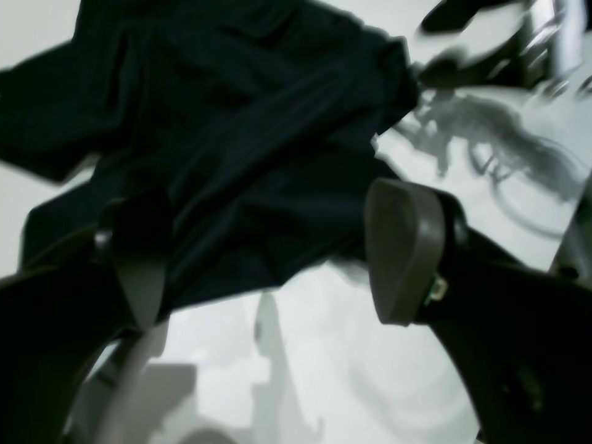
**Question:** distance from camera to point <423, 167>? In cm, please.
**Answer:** Depth: 38.8 cm.

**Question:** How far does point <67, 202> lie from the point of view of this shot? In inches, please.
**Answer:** 9.7 in, roughly.

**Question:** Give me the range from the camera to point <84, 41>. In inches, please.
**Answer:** 11.3 in.

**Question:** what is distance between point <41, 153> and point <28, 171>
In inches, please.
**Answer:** approx 0.7 in

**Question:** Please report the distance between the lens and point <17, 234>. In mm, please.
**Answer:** Looks like 234 mm.

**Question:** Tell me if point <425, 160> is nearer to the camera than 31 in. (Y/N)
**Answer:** Y

